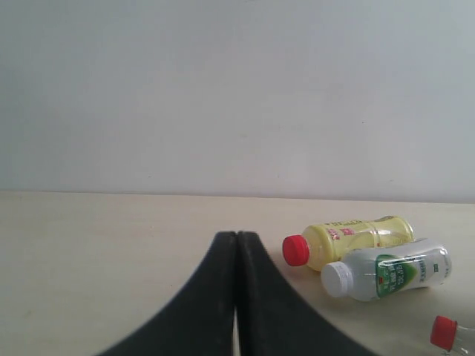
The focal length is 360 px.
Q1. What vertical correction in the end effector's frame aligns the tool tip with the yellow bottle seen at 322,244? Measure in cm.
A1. In the end effector's frame, the vertical correction needed to align with the yellow bottle seen at 322,244 is 20.3cm down.

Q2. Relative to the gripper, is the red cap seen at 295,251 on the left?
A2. no

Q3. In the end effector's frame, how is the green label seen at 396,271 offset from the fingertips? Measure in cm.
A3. The TCP reaches the green label seen at 396,271 after a tool-frame translation of 19.3cm right, 20.9cm down and 27.1cm forward.

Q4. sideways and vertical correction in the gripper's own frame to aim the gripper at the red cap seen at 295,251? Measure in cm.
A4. The alignment correction needed for the red cap seen at 295,251 in the gripper frame is 7.8cm right and 21.4cm down.

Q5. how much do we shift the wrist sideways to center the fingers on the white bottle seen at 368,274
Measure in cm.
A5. Lining my fingers up with the white bottle seen at 368,274 takes a sideways move of 15.5cm right.

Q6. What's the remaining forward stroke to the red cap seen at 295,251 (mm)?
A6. Measured along the approach axis, the fingertips are short of the red cap seen at 295,251 by 316mm.

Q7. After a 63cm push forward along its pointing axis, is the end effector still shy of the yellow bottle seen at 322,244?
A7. no

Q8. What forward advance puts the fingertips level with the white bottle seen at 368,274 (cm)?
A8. Projected onto the approach axis, the distance from the fingertips to the white bottle seen at 368,274 comes to 26.1cm.

